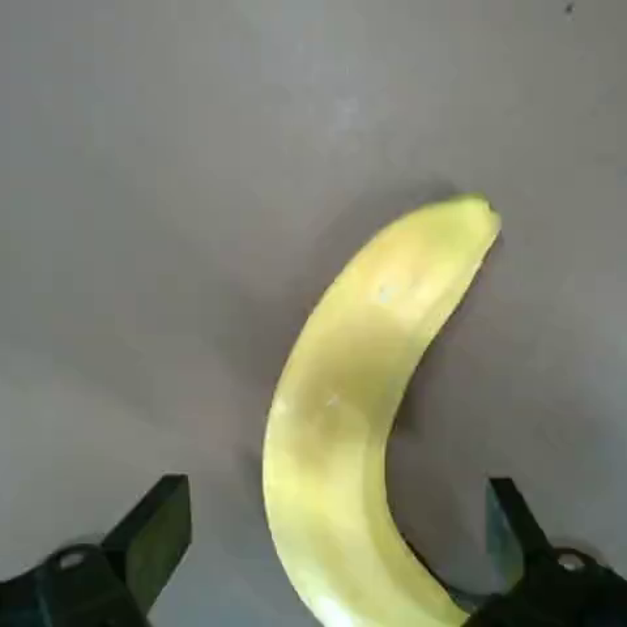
Distance from the claw tips to the banana is estimated at 1.3 inches.
